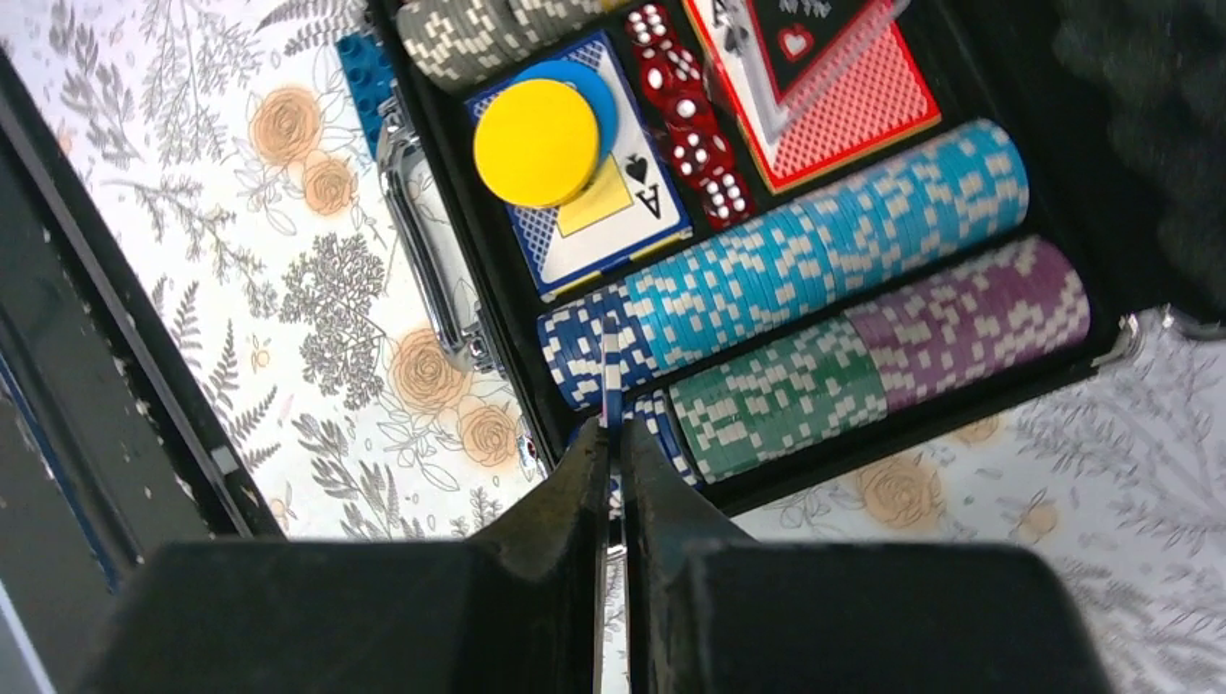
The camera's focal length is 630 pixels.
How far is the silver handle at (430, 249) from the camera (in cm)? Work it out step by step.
Real size ≈ 12.2 cm
Endpoints: (380, 106), (472, 369)
Size in pixels = √((472 - 380)² + (369 - 106)²) = 279 px
Distance = focal length × real size / size in pixels = 630 × 12.2 / 279 = 27.5 cm
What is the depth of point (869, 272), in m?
0.21
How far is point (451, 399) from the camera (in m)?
0.28
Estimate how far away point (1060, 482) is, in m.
0.23
